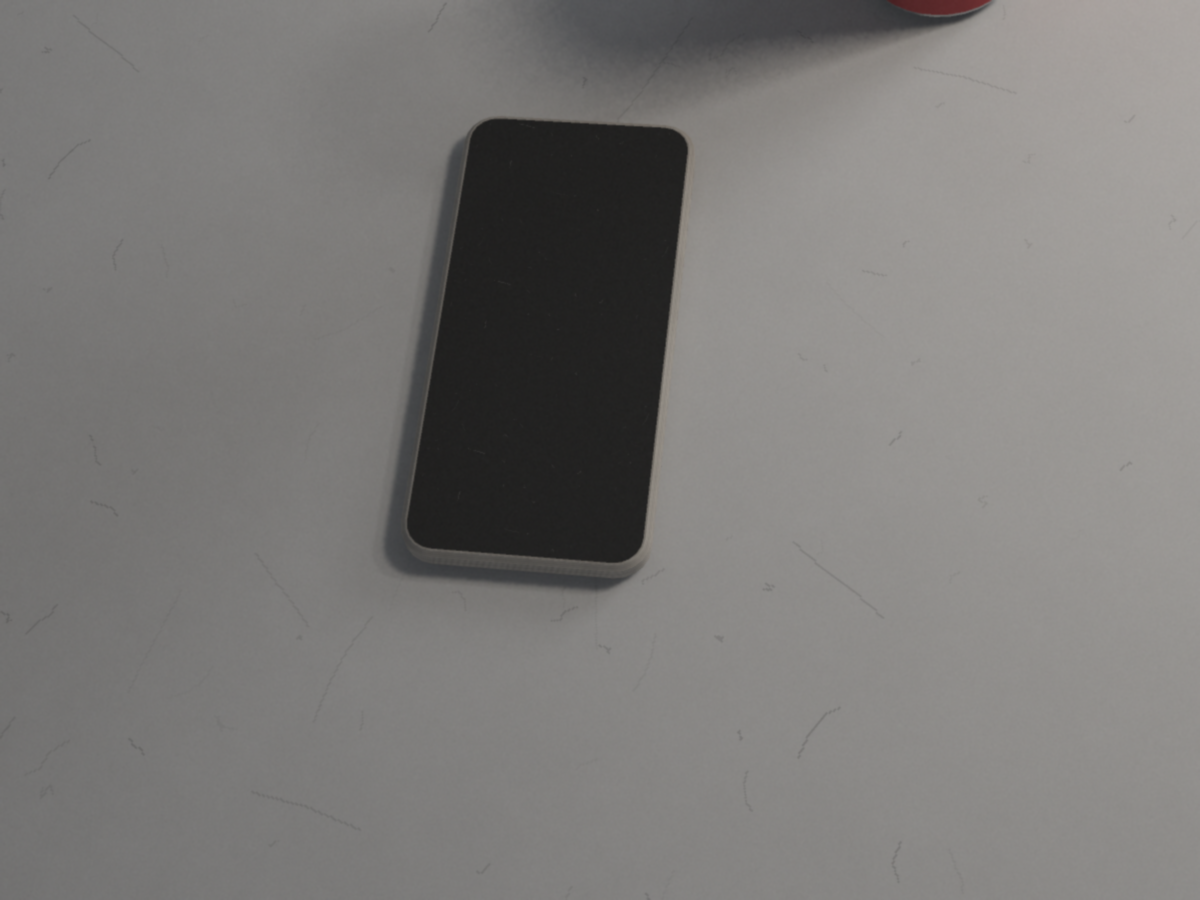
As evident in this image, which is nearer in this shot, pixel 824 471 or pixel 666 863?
pixel 666 863

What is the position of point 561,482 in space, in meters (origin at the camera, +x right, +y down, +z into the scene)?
(-0.011, 0.009, 0.593)

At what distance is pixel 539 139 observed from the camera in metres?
0.642

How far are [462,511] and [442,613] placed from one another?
0.096ft

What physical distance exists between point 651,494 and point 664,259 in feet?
0.249

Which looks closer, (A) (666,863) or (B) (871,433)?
(A) (666,863)

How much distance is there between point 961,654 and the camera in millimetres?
571

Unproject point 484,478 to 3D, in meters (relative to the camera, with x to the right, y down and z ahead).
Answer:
(-0.033, 0.008, 0.595)

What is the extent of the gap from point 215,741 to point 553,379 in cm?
14.0

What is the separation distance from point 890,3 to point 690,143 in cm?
8.2

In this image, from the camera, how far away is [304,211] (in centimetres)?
64.7

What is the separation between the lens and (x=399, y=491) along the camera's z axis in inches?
23.79

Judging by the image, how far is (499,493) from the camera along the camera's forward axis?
23.33 inches

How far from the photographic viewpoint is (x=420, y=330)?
2.054 feet

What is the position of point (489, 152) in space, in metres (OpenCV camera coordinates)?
(-0.034, -0.091, 0.641)

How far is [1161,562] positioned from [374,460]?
0.225 metres

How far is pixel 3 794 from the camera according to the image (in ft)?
1.885

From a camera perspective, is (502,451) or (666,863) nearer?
(666,863)

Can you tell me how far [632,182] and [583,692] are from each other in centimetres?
15.9

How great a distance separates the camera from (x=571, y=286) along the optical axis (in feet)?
2.032

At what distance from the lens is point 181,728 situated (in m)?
0.579
